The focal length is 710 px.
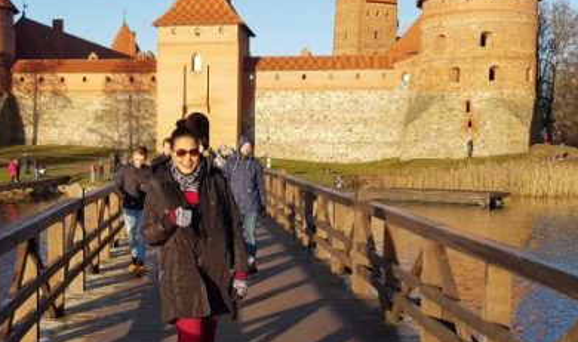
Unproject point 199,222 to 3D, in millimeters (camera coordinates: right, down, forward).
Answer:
(-448, 258, 3535)

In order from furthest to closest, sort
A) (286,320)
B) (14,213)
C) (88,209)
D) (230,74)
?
(230,74)
(14,213)
(88,209)
(286,320)

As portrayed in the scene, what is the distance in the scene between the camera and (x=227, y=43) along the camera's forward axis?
37.5 metres

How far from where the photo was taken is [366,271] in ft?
21.7

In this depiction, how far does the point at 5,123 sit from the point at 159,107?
1047 centimetres

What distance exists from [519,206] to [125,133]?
959 inches

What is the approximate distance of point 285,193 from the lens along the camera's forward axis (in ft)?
40.9

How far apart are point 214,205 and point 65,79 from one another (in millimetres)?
40715

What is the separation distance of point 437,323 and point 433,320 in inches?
2.6

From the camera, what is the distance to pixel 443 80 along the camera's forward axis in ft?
125

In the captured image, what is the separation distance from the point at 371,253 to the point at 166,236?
3353 millimetres

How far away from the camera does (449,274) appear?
4.49 meters

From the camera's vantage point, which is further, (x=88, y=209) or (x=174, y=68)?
(x=174, y=68)

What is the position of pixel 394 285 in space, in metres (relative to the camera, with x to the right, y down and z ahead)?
(0.83, 0.91, 5.90)

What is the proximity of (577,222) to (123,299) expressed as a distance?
698 inches

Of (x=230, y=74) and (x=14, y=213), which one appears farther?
(x=230, y=74)

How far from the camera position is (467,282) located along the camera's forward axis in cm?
1363

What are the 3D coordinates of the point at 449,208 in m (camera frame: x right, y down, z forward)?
(5.60, 1.29, 26.15)

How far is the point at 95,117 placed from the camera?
41954mm

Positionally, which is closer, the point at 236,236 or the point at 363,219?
the point at 236,236

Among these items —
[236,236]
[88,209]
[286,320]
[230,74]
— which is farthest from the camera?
[230,74]

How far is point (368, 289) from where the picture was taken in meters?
6.81

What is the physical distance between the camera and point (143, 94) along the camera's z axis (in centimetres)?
4160
